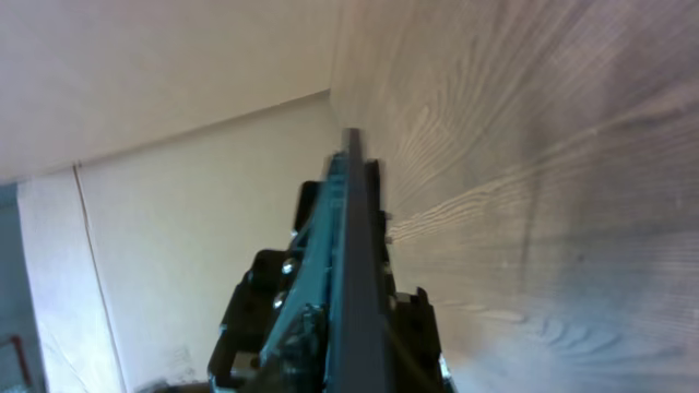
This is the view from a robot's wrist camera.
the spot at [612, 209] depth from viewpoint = 25.7 centimetres
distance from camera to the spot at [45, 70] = 51.2 centimetres
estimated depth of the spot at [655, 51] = 19.4 centimetres
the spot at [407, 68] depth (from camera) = 46.6 centimetres
